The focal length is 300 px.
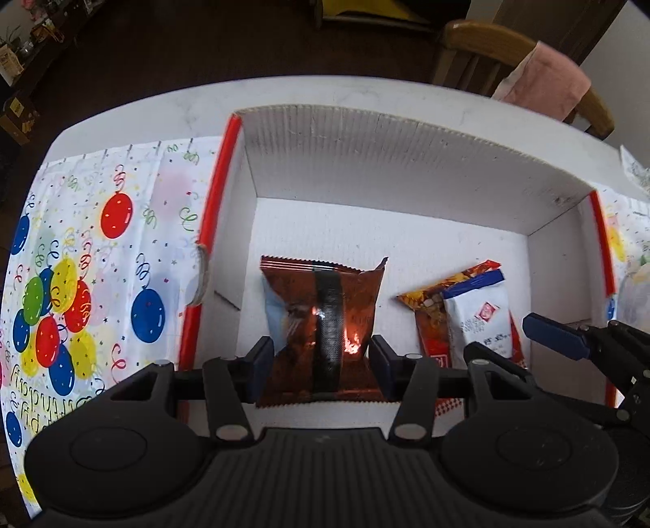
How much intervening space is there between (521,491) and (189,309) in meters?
0.136

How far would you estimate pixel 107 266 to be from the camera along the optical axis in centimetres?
23.3

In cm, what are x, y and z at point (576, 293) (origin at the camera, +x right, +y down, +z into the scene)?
(21.0, 1.9, 18.4)

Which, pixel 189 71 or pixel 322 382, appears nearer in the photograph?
pixel 322 382

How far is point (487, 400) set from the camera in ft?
0.221

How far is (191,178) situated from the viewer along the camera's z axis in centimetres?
25.9

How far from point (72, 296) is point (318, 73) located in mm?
1414

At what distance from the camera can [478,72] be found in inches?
18.72

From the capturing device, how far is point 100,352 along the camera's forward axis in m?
0.213

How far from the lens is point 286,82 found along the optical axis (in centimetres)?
29.9

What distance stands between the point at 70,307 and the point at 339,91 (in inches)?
14.37

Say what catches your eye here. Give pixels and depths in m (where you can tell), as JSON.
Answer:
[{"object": "pale blue packet", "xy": [270, 313]}, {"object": "balloon-print cloth", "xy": [102, 243], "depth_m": 0.239}, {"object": "brown foil snack packet", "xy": [358, 301]}]

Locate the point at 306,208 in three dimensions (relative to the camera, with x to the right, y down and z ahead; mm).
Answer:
(-13, -53, 256)

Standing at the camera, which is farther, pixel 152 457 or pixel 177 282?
pixel 177 282

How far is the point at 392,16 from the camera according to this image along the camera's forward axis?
47.79 inches

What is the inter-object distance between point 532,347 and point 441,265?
127mm

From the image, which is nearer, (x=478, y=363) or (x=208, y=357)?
(x=478, y=363)

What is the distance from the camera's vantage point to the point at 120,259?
236 mm
